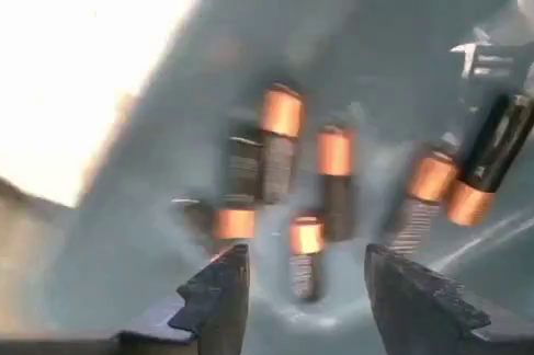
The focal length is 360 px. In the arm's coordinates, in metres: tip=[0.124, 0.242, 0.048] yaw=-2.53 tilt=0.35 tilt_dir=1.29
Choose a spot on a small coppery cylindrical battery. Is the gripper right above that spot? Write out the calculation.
Small coppery cylindrical battery: at (511, 119)
Spot straight below the gripper: (335, 181)
Gap right in the picture: about 0.056 m
Gap up in the picture: about 0.033 m
Picture right, in the arm's axes = (cos(yaw), sin(yaw)) = (cos(-2.53), sin(-2.53)) = (-0.819, -0.574)
Picture up, in the arm's axes = (-sin(yaw), cos(yaw)) = (0.574, -0.819)
Move = gap right * picture right + gap up * picture up = 0.056 * (-0.819, -0.574) + 0.033 * (0.574, -0.819) = (-0.027, -0.059) m
Goal = tip + move = (0.124, 0.242) + (-0.027, -0.059) = (0.097, 0.183) m
Length of the move = sqrt((-0.027)^2 + (-0.059)^2) = 0.065 m
Lined up (within 0.02 m)? 0.065 >= 0.02, so no
